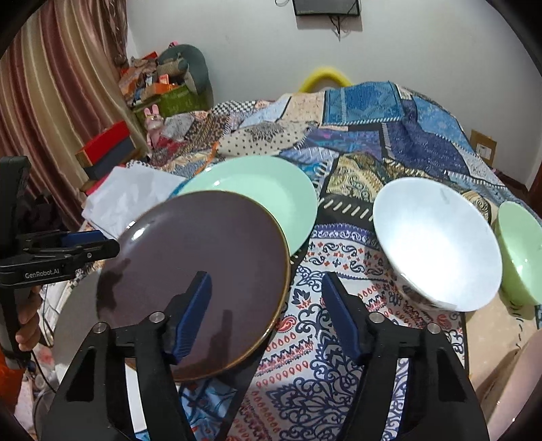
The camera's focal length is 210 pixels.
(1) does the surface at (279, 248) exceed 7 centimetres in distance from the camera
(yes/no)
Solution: Yes.
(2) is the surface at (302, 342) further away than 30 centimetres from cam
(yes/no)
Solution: No.
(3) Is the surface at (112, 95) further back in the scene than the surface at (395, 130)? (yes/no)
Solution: Yes.
